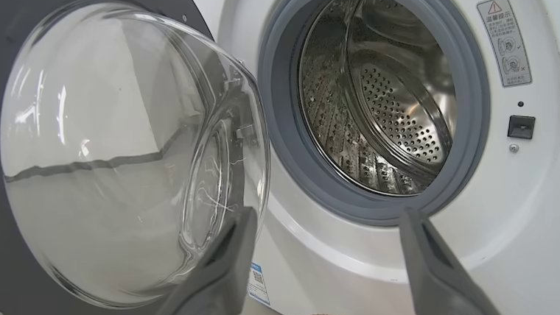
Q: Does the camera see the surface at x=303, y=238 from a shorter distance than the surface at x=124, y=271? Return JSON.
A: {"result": false}
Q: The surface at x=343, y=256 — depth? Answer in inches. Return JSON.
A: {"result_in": 21.7}
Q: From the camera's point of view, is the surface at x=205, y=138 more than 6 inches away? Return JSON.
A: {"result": true}
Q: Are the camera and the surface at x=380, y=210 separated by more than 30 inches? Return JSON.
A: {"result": false}
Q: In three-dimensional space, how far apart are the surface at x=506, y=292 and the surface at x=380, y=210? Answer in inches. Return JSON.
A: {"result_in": 6.8}
